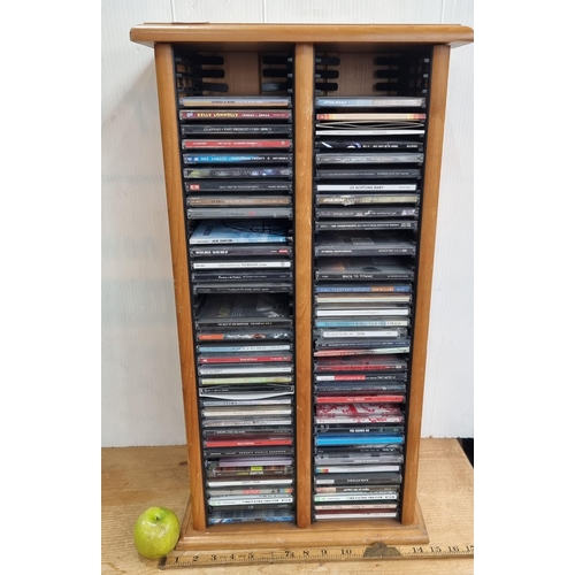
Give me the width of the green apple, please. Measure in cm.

7.3

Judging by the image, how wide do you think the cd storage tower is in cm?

33.2

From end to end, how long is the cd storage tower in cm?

67.6

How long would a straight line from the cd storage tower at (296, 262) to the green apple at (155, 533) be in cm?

41.7

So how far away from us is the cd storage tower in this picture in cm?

99.1

